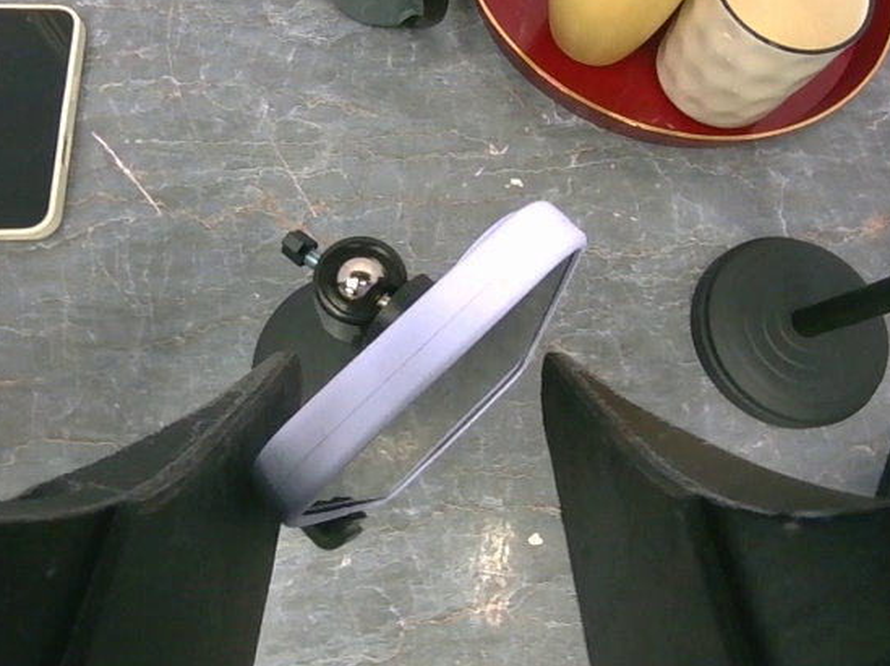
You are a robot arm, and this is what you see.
Dragging the phone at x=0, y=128 to the left in the image: away from the centre or toward the centre?
Answer: away from the centre
Would the black stand at x=790, y=334 sit on the left once the photo is rotated through 180 degrees?
Answer: yes
